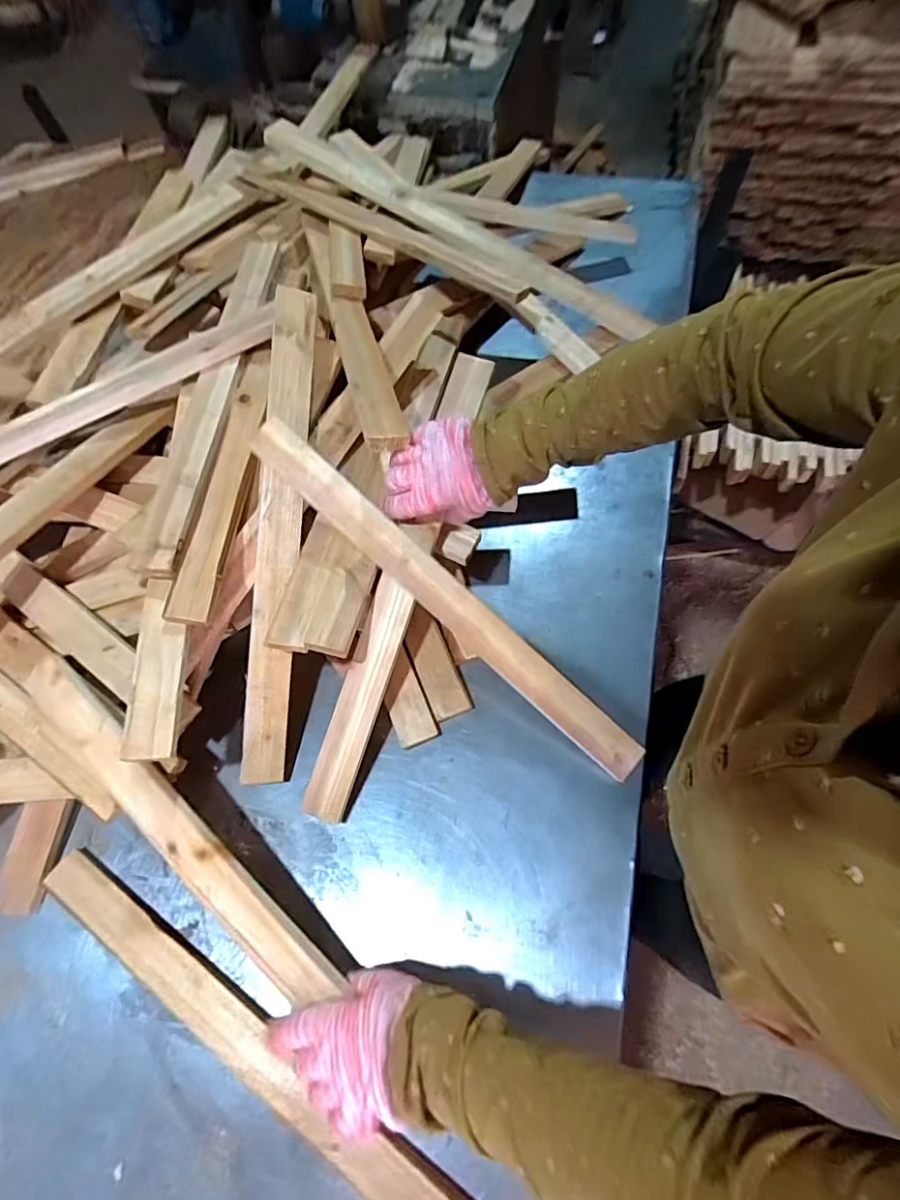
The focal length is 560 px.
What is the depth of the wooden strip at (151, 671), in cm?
48.3
